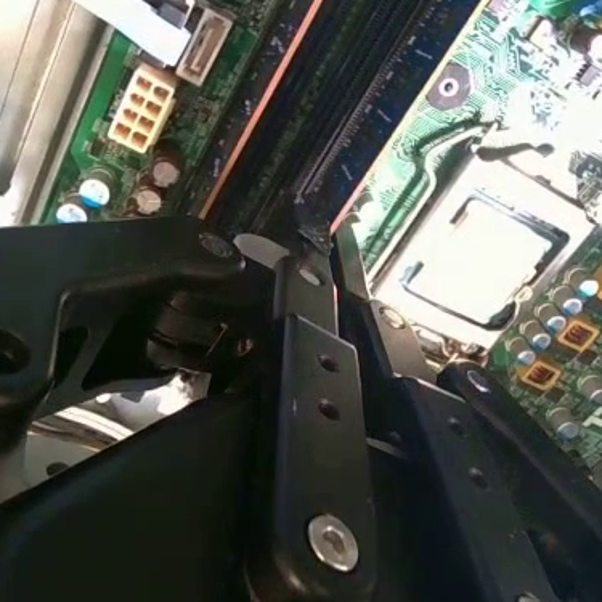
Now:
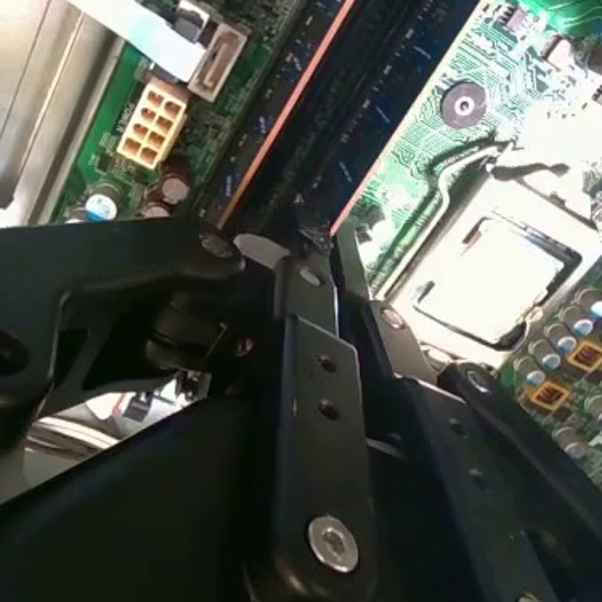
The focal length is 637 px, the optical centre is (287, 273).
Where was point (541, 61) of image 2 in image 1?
[524, 42]
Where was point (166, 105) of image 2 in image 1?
[154, 90]
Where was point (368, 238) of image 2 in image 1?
[357, 219]
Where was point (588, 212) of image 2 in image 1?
[575, 192]
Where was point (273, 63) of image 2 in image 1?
[259, 47]
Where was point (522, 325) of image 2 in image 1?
[512, 304]
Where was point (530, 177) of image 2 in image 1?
[516, 157]
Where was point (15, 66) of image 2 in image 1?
[9, 55]
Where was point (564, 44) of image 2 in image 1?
[545, 24]
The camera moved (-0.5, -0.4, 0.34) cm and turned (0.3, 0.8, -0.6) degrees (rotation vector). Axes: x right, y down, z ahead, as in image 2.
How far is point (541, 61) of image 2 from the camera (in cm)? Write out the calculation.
Match in image 1: (524, 42)
Lens distortion: small
Without the rotation = (524, 42) rotated by (-0.3, -0.8, 0.6) degrees = (516, 49)
Disparity in x = 516 - 541 = -25 px
Pixels from centre = 516 - 287 = 229 px
Depth = (focal length × move right - pixels from centre × move ahead) / disparity = (637 × (-0.5) - 229 × 0.34) / (-25) = (-318.5 - 77.86) / (-25) = -396.36 / (-25) = 15.9 cm
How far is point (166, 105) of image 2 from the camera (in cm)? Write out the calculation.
Match in image 1: (154, 90)
Lens distortion: small
Without the rotation = (154, 90) rotated by (-0.3, -0.8, 0.6) degrees = (147, 92)
Disparity in x = 147 - 166 = -19 px
Pixels from centre = 147 - 287 = -140 px
Depth = (focal length × move right - pixels from centre × move ahead) / disparity = (637 × (-0.5) - (-140) × 0.34) / (-19) = (-318.5 - (-47.6)) / (-19) = -270.9 / (-19) = 14.3 cm
